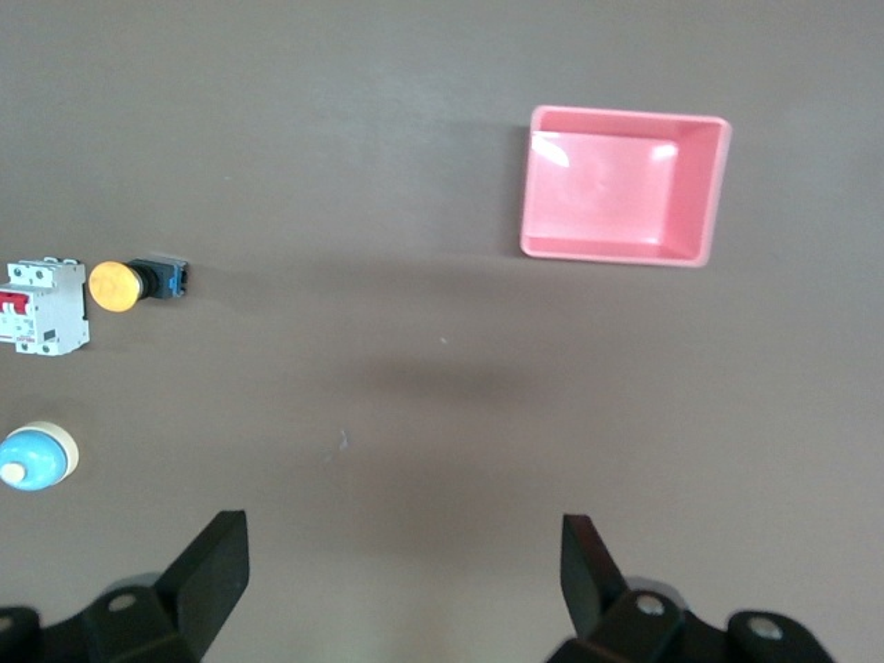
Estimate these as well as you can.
From the hand's current position, the yellow button is to the left.
Straight-line range from the fingertips to the pink box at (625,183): 39.7 cm.
In the pointing direction, the distance still to close between the jaws and the yellow button is 25.7 cm.
In the wrist camera image, the vertical offset of the yellow button from the gripper's pointing line is 6.9 cm up.
